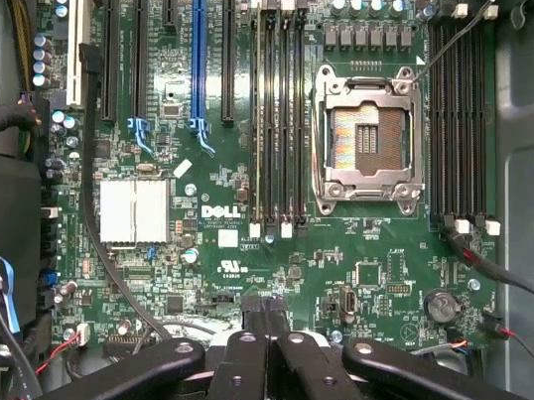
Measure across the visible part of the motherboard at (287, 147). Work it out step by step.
True size ≈ 30.8 cm
Edge pixels: (50, 147), (494, 147)
Size in pixels = 494 - 50 = 444 px
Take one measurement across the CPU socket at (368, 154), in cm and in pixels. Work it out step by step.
True size ≈ 8.3 cm
Edge pixels: (368, 77), (368, 199)
Size in pixels = 199 - 77 = 122 px
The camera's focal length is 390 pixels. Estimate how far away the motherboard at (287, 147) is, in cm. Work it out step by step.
Distance from the camera = focal length × true size / size in pixels = 390 × 30.8 / 444 = 27.1 cm
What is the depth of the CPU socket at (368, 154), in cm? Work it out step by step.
Distance from the camera = focal length × true size / size in pixels = 390 × 8.3 / 122 = 26.5 cm
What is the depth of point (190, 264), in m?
0.266
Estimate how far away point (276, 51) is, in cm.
26.8
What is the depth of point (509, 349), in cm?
25.7
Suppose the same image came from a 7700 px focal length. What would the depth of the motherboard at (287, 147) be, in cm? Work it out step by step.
Distance from the camera = focal length × true size / size in pixels = 7700 × 30.8 / 444 = 534.1 cm
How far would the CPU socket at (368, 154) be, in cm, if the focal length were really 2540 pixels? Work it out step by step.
Distance from the camera = focal length × true size / size in pixels = 2540 × 8.3 / 122 = 172.8 cm
